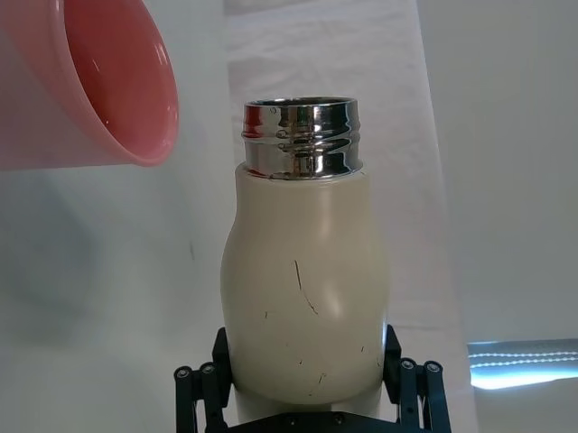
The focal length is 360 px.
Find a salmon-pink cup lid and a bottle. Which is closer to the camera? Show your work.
Salmon-pink cup lid: pixel (70, 86), depth ≈ 9.5 cm
Bottle: pixel (305, 288), depth ≈ 12.2 cm
Depths: 9.5 < 12.2
Closer: salmon-pink cup lid
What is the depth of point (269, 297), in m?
0.126
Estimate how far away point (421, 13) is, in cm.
61.8
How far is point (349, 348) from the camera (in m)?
0.133
